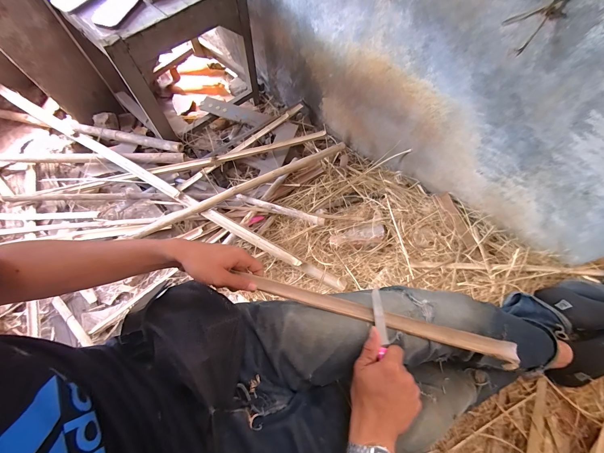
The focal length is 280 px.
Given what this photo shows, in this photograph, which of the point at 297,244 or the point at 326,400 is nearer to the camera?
the point at 326,400

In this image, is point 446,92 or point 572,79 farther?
point 446,92

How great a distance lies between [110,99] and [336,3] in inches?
37.79

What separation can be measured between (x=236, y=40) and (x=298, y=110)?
390 millimetres

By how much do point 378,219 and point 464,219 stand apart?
0.253 m

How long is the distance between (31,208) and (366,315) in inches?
45.74

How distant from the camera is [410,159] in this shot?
0.906 metres

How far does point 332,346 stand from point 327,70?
2.672 ft

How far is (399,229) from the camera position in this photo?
86.4 centimetres

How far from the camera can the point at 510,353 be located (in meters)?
0.411

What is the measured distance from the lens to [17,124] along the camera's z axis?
113.6cm

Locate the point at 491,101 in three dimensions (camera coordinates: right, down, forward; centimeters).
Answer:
(41.8, -27.6, 60.6)

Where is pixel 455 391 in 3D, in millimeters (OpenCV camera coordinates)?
(292, 313, 524)

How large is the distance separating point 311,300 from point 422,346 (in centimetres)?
18.7

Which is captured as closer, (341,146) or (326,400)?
(326,400)

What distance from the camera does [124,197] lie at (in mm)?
928

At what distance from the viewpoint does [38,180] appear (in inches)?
39.40

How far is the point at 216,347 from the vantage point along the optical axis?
1.210 ft

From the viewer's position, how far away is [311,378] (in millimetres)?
435

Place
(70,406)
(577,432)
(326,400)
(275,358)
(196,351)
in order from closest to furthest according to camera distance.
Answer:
1. (70,406)
2. (196,351)
3. (275,358)
4. (326,400)
5. (577,432)

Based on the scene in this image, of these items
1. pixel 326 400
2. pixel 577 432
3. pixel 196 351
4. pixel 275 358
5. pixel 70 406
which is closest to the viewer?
pixel 70 406

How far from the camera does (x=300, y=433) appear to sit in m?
0.398

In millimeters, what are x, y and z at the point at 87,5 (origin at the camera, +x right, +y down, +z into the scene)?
(-603, -621, 773)
